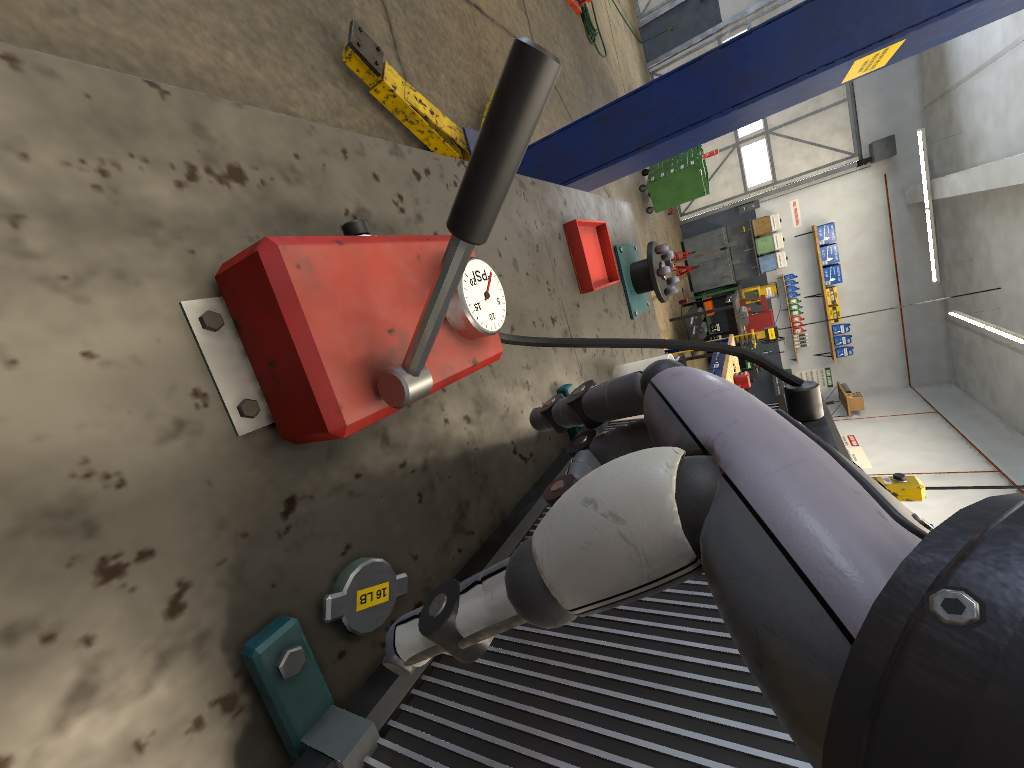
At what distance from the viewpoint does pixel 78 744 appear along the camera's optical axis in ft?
0.650

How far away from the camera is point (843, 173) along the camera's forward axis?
744.1 cm

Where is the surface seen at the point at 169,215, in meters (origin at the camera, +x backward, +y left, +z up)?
(-0.262, 0.214, 0.105)

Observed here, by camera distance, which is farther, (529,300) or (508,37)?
(508,37)

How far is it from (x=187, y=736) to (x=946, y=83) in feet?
31.665

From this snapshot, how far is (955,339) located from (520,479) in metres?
10.045

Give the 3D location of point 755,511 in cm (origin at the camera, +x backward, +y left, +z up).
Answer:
(-6.3, -3.6, -1.9)

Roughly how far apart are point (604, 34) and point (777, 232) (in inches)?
190.39

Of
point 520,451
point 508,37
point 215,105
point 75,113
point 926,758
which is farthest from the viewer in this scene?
point 508,37

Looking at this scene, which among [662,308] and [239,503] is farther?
[662,308]

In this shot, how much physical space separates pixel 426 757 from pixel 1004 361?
8774mm

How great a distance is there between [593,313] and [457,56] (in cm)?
224.2

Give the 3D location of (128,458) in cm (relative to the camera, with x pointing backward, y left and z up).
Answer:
(-22.8, 20.9, -4.1)

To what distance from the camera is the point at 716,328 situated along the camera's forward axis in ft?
28.246

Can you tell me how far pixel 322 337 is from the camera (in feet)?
0.854

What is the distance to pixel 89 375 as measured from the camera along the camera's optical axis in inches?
8.67

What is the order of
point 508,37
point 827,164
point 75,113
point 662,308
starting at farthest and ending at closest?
point 827,164
point 662,308
point 508,37
point 75,113

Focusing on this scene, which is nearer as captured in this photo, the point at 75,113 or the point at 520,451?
the point at 75,113

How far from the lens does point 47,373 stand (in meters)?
0.208

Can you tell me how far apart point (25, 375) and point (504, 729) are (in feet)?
1.022

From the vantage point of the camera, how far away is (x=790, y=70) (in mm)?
1358

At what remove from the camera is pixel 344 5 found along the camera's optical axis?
5.430 ft

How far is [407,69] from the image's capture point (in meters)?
1.928
